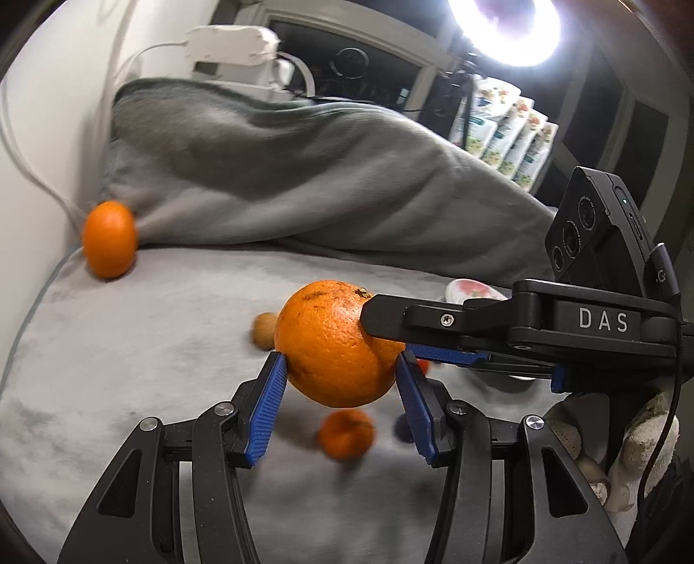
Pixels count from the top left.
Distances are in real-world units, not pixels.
dist the spot at pixel (269, 342) to the spot at pixel (304, 311): 0.096 m
dist the spot at pixel (165, 357) to the spot at pixel (142, 417): 0.054 m
dist the spot at pixel (539, 258) to the spot at pixel (442, 454): 0.557 m
depth order the spot at pixel (539, 258) vs the spot at pixel (319, 330) - farther: the spot at pixel (539, 258)
depth to the spot at pixel (304, 311): 0.124 m
